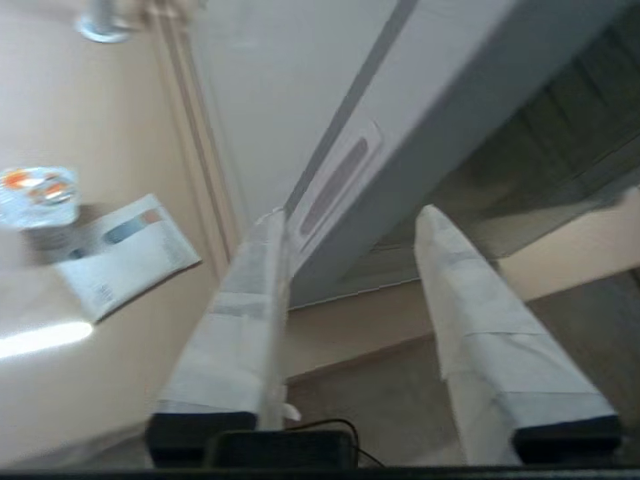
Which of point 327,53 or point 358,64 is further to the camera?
point 327,53

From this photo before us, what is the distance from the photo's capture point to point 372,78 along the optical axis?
22.3 centimetres

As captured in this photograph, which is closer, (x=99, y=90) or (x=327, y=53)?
(x=327, y=53)

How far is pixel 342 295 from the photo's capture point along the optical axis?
1.662 feet

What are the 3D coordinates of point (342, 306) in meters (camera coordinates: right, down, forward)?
(0.026, 0.081, 0.524)

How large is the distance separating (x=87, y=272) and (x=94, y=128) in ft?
0.62

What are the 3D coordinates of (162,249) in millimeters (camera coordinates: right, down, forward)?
(-174, 10, 473)

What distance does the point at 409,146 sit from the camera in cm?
21.7

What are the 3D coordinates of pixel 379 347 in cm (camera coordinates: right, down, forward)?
(7.1, 12.9, 51.9)

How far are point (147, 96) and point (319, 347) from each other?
0.39m

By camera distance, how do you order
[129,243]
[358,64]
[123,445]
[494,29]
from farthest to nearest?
[129,243] → [123,445] → [358,64] → [494,29]

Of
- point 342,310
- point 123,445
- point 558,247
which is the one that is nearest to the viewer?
point 123,445

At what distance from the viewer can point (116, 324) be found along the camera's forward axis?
0.43 meters

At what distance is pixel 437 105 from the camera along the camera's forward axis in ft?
0.63

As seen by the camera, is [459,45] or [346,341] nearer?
[459,45]

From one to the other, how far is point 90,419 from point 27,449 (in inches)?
1.99

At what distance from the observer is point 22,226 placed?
0.38 metres

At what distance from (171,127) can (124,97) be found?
0.07 m

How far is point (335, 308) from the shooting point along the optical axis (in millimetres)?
520

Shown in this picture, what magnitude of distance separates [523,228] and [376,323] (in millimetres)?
202

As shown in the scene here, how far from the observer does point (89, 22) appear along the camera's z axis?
56.6 cm

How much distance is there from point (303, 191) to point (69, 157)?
33.0cm

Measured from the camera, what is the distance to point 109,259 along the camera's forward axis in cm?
45.0
